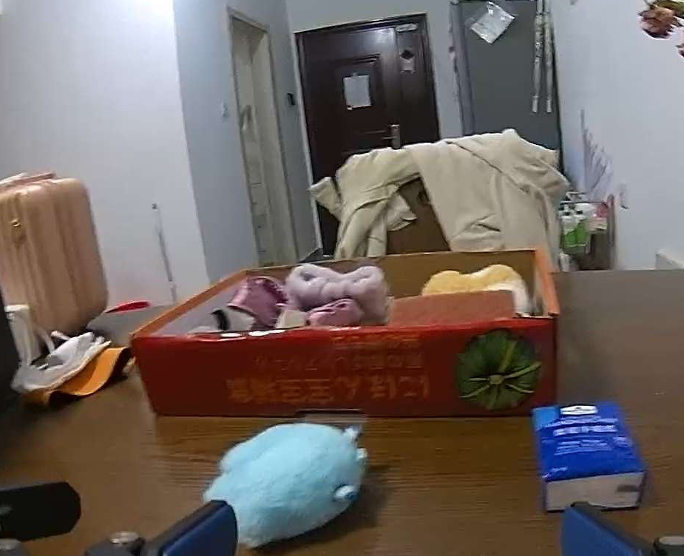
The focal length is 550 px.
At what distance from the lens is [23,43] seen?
2892mm

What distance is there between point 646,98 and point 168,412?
157.3 centimetres

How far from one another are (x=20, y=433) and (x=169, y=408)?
173mm

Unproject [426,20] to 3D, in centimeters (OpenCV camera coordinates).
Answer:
(67.2, -231.7, 447.3)

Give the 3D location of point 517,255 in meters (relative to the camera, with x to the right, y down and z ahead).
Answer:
(0.176, -0.026, 0.536)

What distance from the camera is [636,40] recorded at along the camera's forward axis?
1.421m

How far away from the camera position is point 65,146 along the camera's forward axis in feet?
9.843

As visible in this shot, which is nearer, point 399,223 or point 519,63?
point 399,223

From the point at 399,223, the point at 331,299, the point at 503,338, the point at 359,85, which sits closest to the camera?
the point at 503,338

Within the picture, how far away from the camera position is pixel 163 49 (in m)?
2.761

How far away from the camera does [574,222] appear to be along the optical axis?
1896 mm

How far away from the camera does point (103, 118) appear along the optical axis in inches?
114.71

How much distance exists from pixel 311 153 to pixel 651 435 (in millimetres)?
4880

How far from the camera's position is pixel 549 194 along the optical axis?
3.772 ft

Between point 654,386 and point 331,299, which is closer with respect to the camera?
point 654,386

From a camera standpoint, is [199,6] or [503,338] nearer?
[503,338]

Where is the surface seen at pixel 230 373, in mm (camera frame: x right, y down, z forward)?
(-84, 70, 403)

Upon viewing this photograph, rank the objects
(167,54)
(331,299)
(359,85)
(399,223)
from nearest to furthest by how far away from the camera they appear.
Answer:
(331,299) < (399,223) < (167,54) < (359,85)

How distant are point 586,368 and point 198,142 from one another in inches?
115.43

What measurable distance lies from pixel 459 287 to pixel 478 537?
0.297 metres

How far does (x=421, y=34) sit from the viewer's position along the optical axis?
4525mm

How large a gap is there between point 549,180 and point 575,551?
114.5 cm

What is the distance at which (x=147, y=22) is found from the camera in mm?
2736
